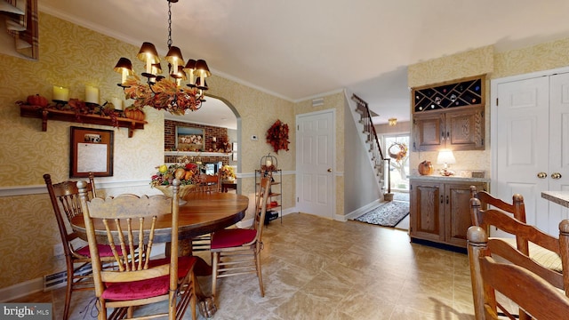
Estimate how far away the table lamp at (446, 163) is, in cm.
292.0
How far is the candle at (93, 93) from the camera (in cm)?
210.0
